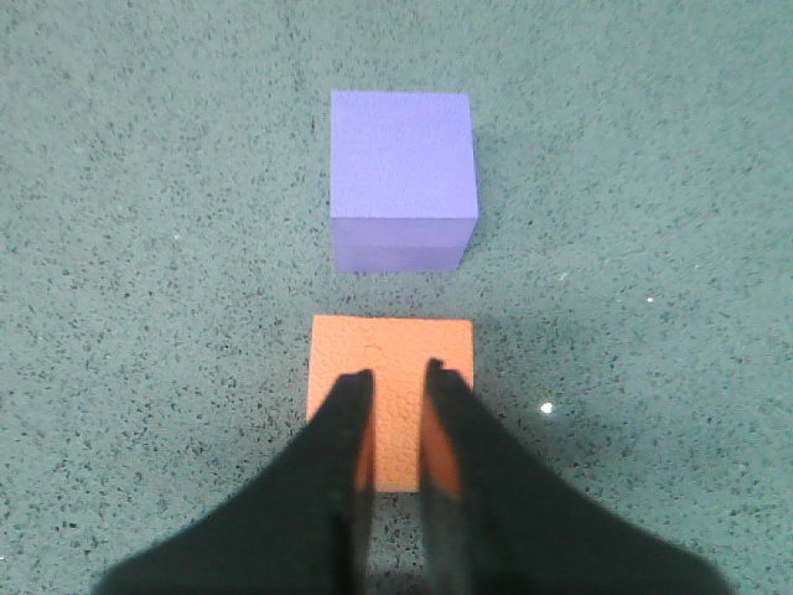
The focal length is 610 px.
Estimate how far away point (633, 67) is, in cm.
35.7
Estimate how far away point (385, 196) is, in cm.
24.8
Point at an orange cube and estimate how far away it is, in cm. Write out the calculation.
Pixel: (394, 341)
Edges: (386, 492), (392, 318)
Size in the image = sqrt((392 - 386)**2 + (492 - 318)**2) = 174 px
Actual size ~ 6.1 cm
Distance = focal length * actual size / size in the image = 610 * 6.1 / 174 = 21.4 cm
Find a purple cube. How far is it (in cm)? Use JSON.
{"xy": [403, 172], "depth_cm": 25.2}
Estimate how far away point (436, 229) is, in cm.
25.6
